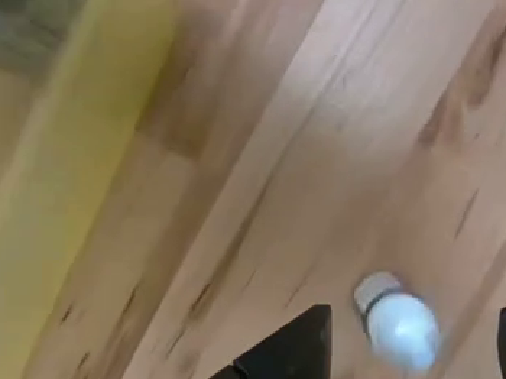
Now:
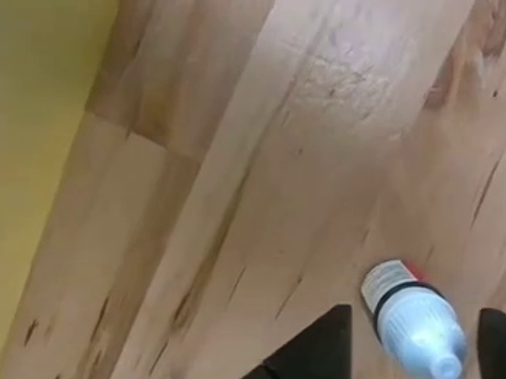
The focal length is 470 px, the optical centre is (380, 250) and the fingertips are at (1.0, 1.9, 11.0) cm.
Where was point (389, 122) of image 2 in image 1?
[388, 153]
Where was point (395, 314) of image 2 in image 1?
[385, 314]
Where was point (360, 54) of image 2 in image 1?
[367, 94]
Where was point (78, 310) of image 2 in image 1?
[108, 299]
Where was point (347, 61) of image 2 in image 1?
[356, 99]
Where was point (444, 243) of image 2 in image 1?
[429, 259]
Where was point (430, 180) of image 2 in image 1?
[420, 204]
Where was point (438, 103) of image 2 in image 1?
[430, 140]
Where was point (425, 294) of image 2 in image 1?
[411, 299]
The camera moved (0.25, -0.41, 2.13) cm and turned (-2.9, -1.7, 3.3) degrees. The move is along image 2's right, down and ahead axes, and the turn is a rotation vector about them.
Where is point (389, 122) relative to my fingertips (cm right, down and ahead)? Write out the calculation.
In image 1: (388, 153)
Lens distortion: small
Corrected for the turn = (388, 153) rotated by (2.9, 1.7, -3.3) degrees = (396, 127)
Shift in x = 396 - 389 = 7 px, too small to triangulate
Depth by eye ≈ 12.4 cm
Right of the camera = (x - centre x) * depth / focal length = (389 - 380) * 12.4 / 470 = 0.2 cm
Down from the camera = (y - centre y) * depth / focal length = (122 - 250) * 12.4 / 470 = -3.4 cm
From the fingertips = (right, down, depth) - fingertips = (0.2, -3.4, 12.4) - (1.0, 1.9, 11.0) = (-0.8, -5.3, 1.4) cm
Would closing now pinch that exact spot? no
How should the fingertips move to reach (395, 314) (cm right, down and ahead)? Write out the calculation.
In image 1: (385, 314)
Lens distortion: small
Corrected for the turn = (385, 314) rotated by (2.9, 1.7, -3.3) degrees = (402, 289)
Shift in y = 289 - 314 = -25 px
Pixels from centre = 289 - 250 = 39 px
Depth = (focal length * move down - pixels from centre * move ahead) / shift = (470 * (-0.41) - 39 * 2.13) / (-25) = (-192.7 - 83.07) / (-25) = -275.77 / (-25) = 11.0 cm
Right of the camera = (x - centre x) * depth / focal length = (395 - 380) * 11.0 / 470 = 0.4 cm
Down from the camera = (y - centre y) * depth / focal length = (314 - 250) * 11.0 / 470 = 1.5 cm
From the fingertips = (right, down, depth) - fingertips = (0.4, 1.5, 11.0) - (1.0, 1.9, 11.0) = (-0.6, -0.4, 0.0) cm
Would closing now pinch that exact spot? yes
